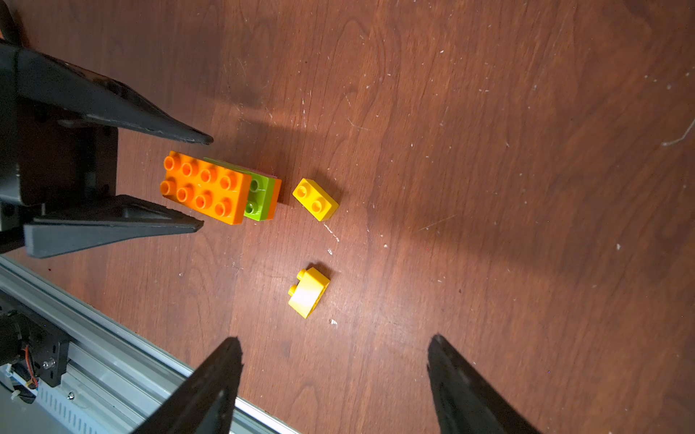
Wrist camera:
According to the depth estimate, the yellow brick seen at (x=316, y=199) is 18 centimetres from the camera.
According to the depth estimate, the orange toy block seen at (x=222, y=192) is 16 centimetres from the camera.
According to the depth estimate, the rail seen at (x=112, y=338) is 31 centimetres from the camera.
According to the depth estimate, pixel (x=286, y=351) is 22 centimetres from the camera.
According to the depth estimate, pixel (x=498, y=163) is 16 centimetres from the camera.
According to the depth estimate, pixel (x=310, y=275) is 19 centimetres from the camera.
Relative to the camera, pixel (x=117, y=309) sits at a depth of 29 centimetres.
